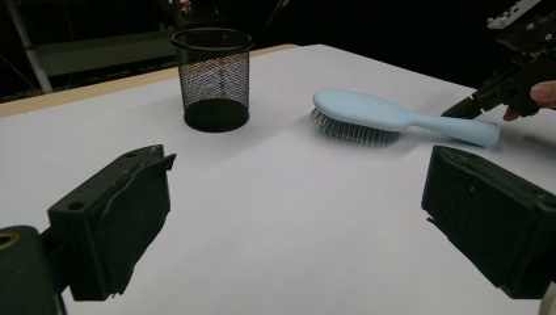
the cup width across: 76 millimeters
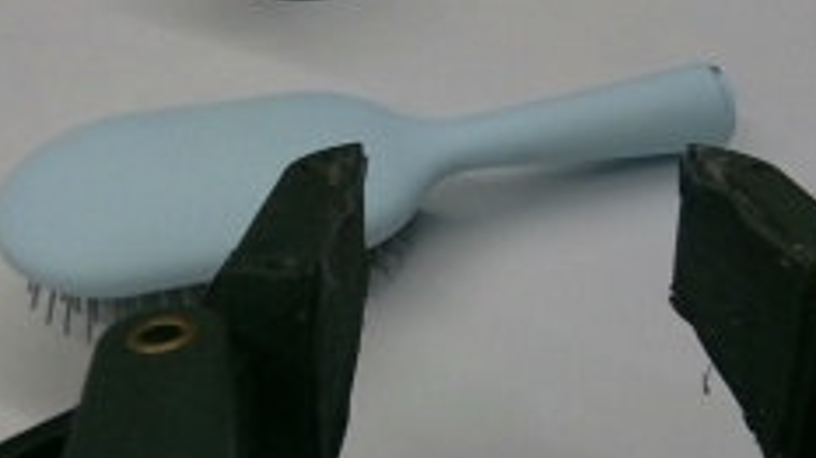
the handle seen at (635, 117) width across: 21 millimeters
